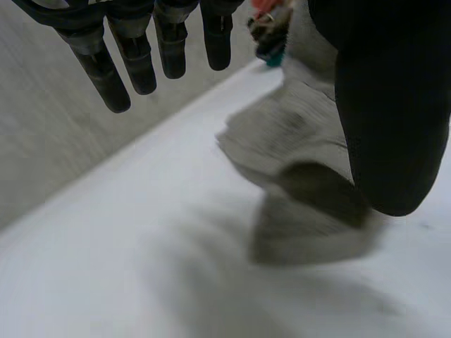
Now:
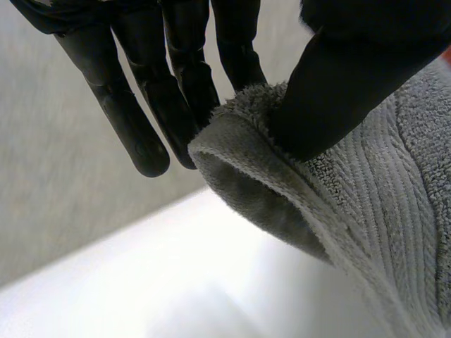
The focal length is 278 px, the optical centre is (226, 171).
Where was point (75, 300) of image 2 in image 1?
out of view
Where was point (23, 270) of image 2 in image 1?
out of view
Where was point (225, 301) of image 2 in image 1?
[161, 218]
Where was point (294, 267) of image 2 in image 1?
[227, 170]
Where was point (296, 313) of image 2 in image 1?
[231, 204]
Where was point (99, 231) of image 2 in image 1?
[22, 206]
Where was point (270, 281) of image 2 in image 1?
[205, 188]
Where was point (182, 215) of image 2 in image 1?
[113, 168]
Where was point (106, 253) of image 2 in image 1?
[33, 223]
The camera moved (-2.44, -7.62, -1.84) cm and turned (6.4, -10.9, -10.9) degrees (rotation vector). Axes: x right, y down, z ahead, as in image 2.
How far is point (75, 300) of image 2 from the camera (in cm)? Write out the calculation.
Match in image 1: out of view, so can't triangulate
Estimated depth ≈ 44.1 cm
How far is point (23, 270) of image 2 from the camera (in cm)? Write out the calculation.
Match in image 1: out of view, so can't triangulate
Estimated depth ≈ 62.0 cm
